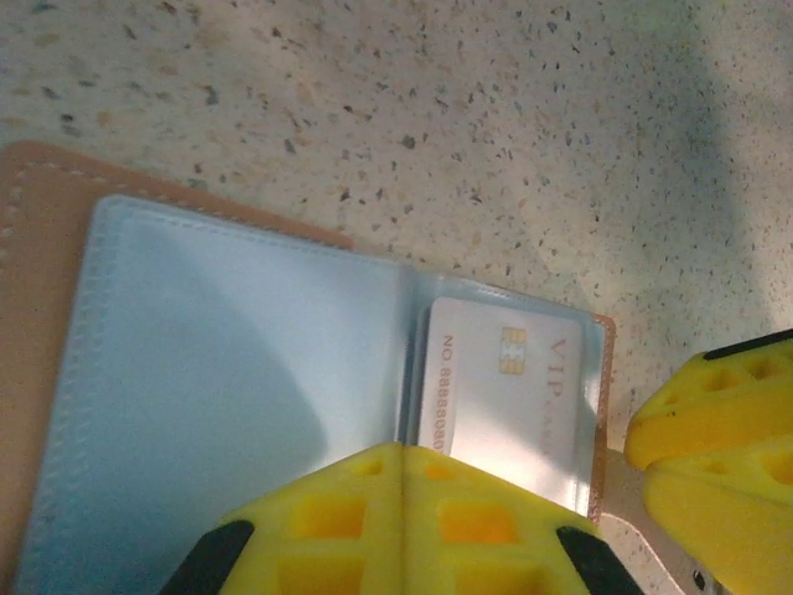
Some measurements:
1. Is the card holder @ <238, 358> left or right of the robot hand?
1) left
2) right
1
2. How far past the fingertips, in the pointing direction, is the white VIP card @ <502, 396>, in millimetres?
27 mm
3. Tell me which way, left or right, the TCP should go for the white VIP card @ <502, 396>.
1) right
2) left
1
4. Depth estimate for the card holder @ <238, 358>, please.
1) 51 mm
2) 149 mm
3) 87 mm
3
